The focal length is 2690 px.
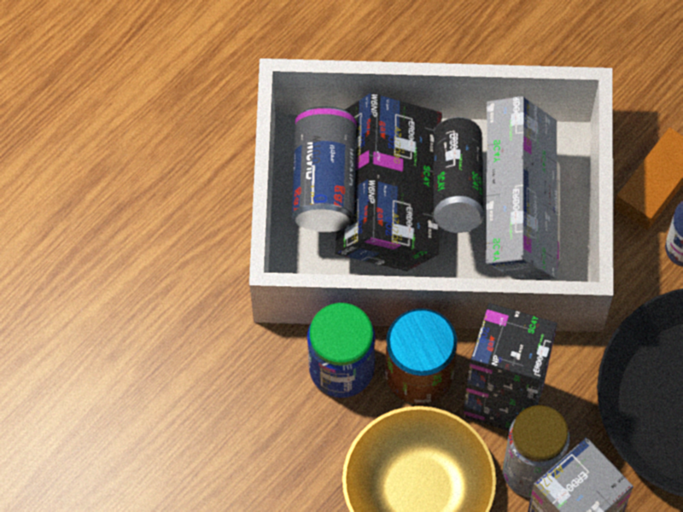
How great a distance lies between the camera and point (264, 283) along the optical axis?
281.4 centimetres

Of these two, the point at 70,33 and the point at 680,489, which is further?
the point at 70,33

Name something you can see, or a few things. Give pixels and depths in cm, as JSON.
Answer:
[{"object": "can", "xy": [420, 356], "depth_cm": 279.5}, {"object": "jar", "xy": [534, 447], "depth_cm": 272.2}]

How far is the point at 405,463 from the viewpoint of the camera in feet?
9.399

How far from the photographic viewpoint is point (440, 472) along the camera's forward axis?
2861 mm

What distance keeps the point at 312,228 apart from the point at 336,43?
26.7 cm

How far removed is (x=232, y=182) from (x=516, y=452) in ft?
1.571

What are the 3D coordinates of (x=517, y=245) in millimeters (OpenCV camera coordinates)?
(183, -11, 2783)

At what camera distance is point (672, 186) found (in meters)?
2.939

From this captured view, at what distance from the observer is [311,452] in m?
2.874

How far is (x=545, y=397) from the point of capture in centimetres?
289.4

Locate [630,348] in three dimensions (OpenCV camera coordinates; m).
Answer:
(0.312, 0.100, 2.898)

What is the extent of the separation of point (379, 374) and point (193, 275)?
23.3 centimetres

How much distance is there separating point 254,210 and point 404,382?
24.1 centimetres

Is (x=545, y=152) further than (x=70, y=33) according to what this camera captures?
No

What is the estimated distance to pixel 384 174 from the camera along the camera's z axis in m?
2.883

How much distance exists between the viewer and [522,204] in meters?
2.792
